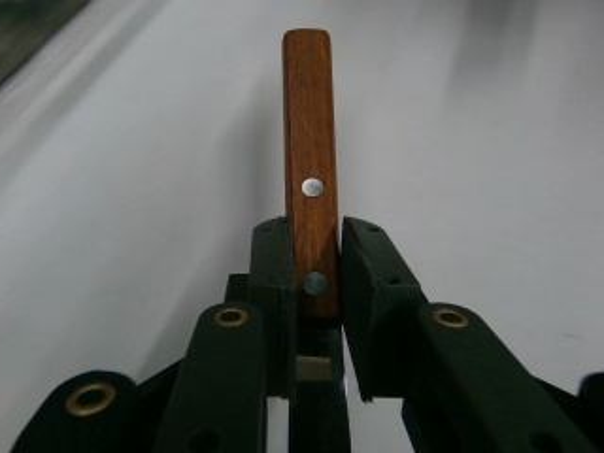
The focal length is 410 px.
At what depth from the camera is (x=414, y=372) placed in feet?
0.230

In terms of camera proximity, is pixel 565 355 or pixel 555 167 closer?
pixel 565 355

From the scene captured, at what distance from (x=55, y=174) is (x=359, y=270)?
122 mm

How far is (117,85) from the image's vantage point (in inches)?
6.55

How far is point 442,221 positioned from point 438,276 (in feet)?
0.075

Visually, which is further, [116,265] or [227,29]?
[227,29]

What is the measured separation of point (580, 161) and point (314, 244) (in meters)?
0.152

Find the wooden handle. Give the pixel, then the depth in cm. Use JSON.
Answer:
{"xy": [310, 161], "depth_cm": 10.0}

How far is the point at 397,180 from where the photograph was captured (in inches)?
6.48

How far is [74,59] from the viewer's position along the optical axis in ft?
0.555

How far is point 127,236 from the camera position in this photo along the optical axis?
137 mm

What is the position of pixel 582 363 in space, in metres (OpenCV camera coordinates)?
(0.093, 0.045, 0.141)

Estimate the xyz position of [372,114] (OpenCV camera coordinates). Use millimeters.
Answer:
(30, -49, 179)

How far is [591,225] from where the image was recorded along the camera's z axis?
168 millimetres

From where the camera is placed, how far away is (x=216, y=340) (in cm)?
6.1

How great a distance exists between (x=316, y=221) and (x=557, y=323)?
0.105m

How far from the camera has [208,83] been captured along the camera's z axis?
174 millimetres

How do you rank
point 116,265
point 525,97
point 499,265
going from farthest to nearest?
point 525,97
point 499,265
point 116,265
